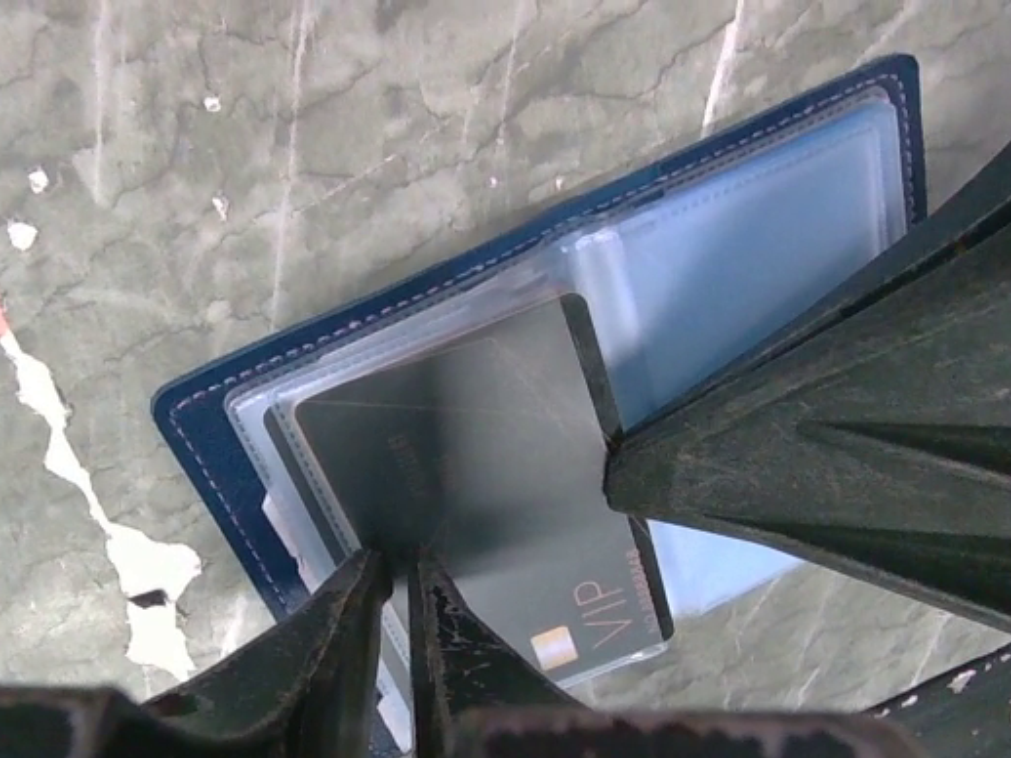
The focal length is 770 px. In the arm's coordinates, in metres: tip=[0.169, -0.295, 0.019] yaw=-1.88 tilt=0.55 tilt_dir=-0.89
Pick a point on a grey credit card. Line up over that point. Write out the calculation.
Grey credit card: at (459, 450)
Spot straight below the gripper: (408, 539)
Offset right in the image ≈ 0.007 m
Offset up in the image ≈ 0.024 m
Image right, in the arm's axes = (cos(yaw), sin(yaw)) = (cos(-1.88), sin(-1.88)) = (-0.304, -0.953)
Image up, in the arm's axes = (-sin(yaw), cos(yaw)) = (0.953, -0.304)
Move = offset right × image right + offset up × image up = 0.007 × (-0.304, -0.953) + 0.024 × (0.953, -0.304) = (0.021, -0.014) m
Target = tip + move = (0.169, -0.295) + (0.021, -0.014) = (0.190, -0.309) m
Length of the move = √(0.021² + (-0.014)²) = 0.025 m
Already lined up (within 0.02 m)? 0.025 ≥ 0.02, so no
